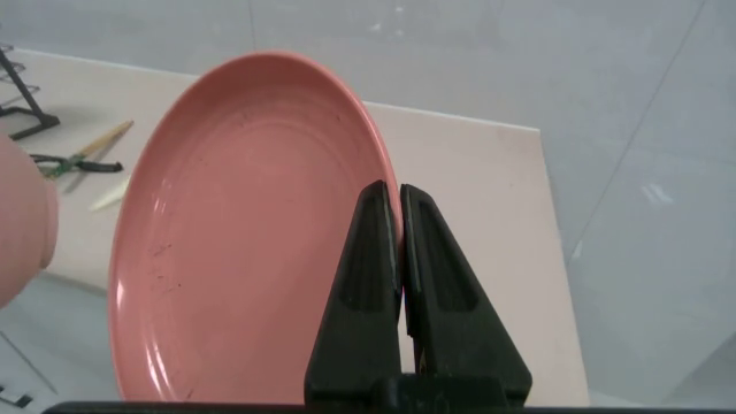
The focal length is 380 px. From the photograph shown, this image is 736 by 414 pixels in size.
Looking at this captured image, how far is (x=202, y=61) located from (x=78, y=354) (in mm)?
637

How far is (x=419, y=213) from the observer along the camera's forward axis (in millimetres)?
104

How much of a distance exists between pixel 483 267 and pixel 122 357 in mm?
385

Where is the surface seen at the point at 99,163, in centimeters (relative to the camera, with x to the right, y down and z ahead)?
(-41.1, -6.2, 57.4)

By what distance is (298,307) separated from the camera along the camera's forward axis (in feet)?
0.493

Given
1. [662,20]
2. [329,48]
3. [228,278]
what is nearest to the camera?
[228,278]

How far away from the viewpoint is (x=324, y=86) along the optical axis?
0.476ft

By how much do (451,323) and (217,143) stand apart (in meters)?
0.150

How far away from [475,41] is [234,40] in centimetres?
50.4

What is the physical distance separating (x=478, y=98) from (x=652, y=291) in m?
0.624

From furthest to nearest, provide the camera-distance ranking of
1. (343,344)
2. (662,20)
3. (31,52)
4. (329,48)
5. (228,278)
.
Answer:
(31,52) → (329,48) → (662,20) → (228,278) → (343,344)

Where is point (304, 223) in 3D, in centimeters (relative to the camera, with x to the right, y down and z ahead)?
(-2.6, 0.8, 15.6)

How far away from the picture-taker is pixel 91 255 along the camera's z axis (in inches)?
16.80

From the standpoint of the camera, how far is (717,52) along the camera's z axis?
0.582 metres

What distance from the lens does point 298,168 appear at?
0.529 feet

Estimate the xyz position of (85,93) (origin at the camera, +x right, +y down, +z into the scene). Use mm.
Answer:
(-619, -244, 823)

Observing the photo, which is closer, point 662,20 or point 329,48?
point 662,20

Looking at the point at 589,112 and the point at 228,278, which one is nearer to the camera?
the point at 228,278

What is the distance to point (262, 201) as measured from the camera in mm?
170

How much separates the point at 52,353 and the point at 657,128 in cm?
107.4

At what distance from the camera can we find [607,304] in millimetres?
927

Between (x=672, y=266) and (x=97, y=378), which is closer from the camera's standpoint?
(x=97, y=378)

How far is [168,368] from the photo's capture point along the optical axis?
0.573 feet
